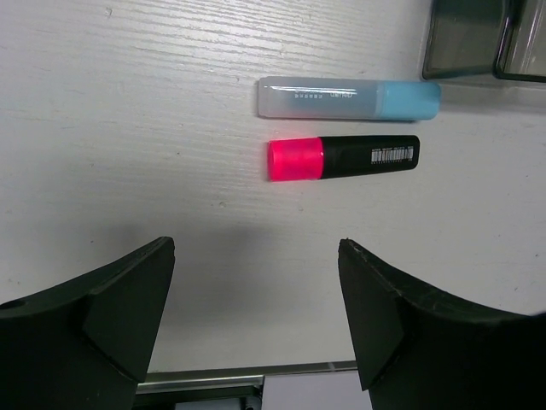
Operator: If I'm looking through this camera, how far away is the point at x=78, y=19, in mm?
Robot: approximately 176 millimeters
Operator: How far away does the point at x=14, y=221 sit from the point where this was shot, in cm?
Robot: approximately 19.8 centimeters
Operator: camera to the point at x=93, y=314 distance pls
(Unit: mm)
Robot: approximately 83 millimeters
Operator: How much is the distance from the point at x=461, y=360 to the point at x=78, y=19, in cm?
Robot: approximately 21.8 centimeters
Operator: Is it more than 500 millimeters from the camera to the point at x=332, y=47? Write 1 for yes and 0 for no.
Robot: 0
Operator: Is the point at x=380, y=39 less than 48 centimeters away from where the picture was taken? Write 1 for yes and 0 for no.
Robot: 1
